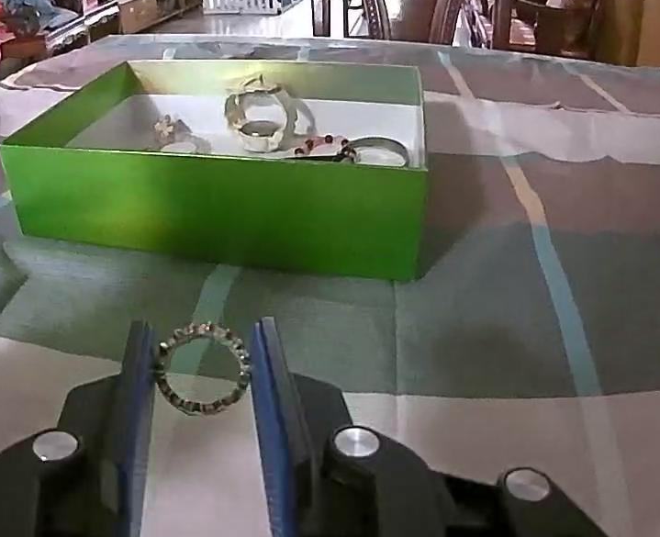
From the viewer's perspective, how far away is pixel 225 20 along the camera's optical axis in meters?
4.477

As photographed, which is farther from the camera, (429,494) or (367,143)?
(367,143)

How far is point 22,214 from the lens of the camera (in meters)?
0.349

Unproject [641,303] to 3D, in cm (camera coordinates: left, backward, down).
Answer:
(-20.1, -32.3, 2.8)

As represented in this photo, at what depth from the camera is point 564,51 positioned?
7.929 ft

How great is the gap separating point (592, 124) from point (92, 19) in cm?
344.4

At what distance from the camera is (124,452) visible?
7.9 centimetres

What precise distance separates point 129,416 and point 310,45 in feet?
2.560

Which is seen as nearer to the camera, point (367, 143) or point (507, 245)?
point (507, 245)

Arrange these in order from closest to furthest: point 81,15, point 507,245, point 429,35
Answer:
1. point 507,245
2. point 429,35
3. point 81,15

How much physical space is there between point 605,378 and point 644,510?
0.082 meters

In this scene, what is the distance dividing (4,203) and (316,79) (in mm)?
286

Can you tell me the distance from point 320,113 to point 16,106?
0.391 m

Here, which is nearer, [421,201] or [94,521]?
[94,521]

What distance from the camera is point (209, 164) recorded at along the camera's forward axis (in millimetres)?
306

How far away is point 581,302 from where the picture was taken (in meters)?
0.325

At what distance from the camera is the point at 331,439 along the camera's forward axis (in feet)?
0.276

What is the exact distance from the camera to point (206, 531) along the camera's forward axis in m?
0.205

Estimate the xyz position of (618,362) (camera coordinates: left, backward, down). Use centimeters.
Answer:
(-16.2, -28.3, 5.5)

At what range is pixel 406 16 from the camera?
3.476 feet

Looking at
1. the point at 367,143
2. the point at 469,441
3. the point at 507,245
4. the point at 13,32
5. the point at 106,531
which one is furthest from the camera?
the point at 13,32

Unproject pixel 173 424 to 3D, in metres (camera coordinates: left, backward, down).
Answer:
(0.069, -0.247, 0.073)

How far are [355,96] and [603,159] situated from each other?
24.5 cm
